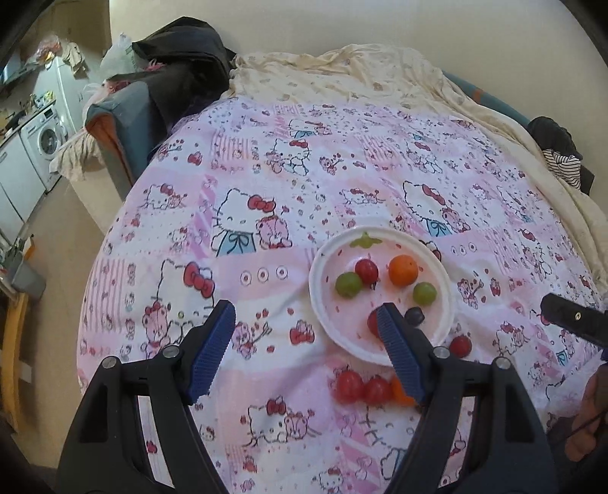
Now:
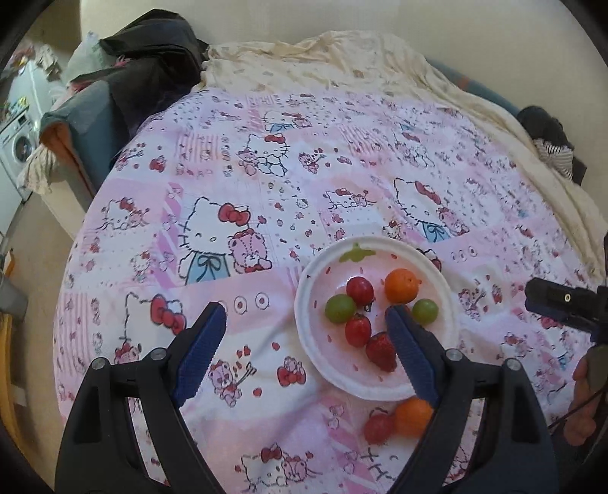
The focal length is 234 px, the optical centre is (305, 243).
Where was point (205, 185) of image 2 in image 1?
[236, 178]
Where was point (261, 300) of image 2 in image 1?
[281, 272]
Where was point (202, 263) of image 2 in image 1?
[233, 239]
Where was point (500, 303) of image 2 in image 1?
[498, 296]
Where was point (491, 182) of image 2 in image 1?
[497, 189]
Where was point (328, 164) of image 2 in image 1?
[344, 167]
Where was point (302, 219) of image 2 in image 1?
[320, 210]
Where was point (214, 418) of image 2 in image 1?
[230, 368]
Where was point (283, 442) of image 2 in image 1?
[288, 397]
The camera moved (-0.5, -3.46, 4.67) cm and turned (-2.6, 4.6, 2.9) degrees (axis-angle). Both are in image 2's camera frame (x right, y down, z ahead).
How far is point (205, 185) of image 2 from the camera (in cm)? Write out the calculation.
In image 1: (236, 178)
Lens distortion: too large to triangulate
Estimated depth ≈ 31.7 cm
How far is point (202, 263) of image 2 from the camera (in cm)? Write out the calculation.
In image 1: (233, 239)
Lens distortion: too large to triangulate
Estimated depth ≈ 24.1 cm
